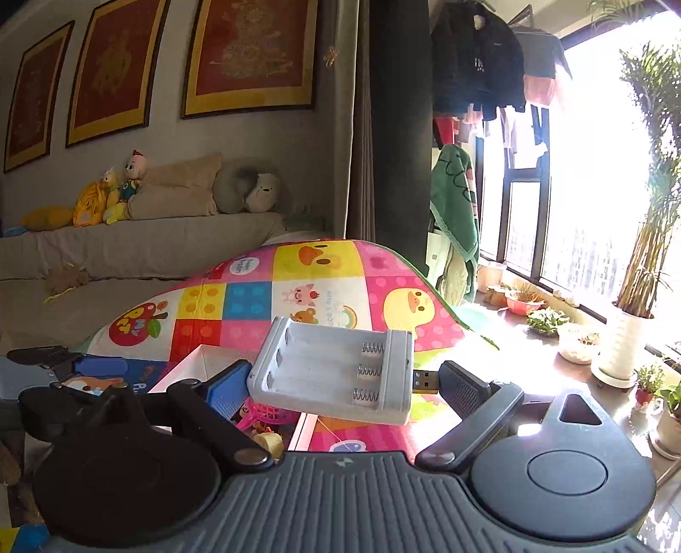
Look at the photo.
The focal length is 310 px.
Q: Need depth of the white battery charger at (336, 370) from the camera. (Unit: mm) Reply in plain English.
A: The distance from the camera to the white battery charger at (336, 370) is 129 mm.
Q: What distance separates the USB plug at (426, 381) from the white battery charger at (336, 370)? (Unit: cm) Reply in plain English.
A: The distance of the USB plug at (426, 381) from the white battery charger at (336, 370) is about 3.8 cm.
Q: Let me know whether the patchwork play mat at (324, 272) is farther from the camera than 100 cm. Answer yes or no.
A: no
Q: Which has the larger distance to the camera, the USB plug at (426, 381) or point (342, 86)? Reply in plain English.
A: Depth comparison of the USB plug at (426, 381) and point (342, 86): the farther is point (342, 86).
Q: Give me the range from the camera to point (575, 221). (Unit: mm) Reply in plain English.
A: Point (575, 221) appears at a camera distance of 2017 mm.
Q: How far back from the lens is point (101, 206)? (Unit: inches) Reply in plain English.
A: Point (101, 206) has a depth from the camera of 51.9 in.
